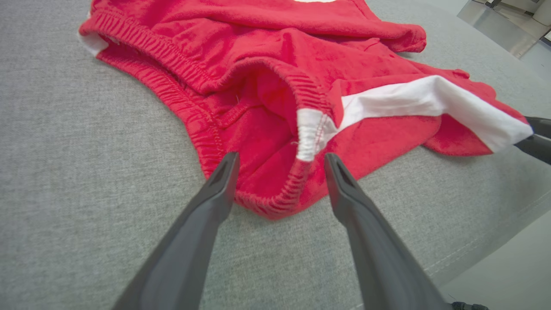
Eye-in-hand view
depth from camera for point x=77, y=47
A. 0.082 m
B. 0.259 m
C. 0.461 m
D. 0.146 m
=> D. 0.146 m
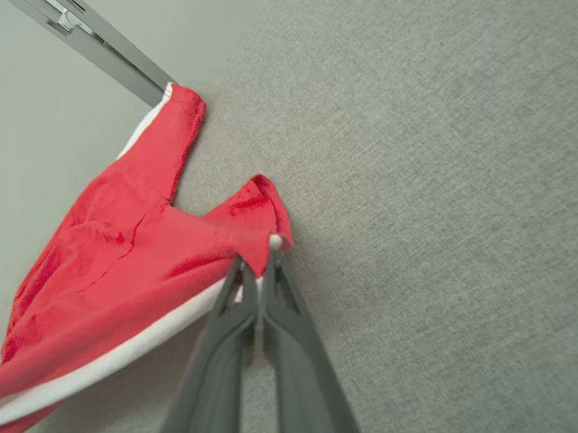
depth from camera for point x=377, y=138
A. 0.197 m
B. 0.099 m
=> A. 0.197 m
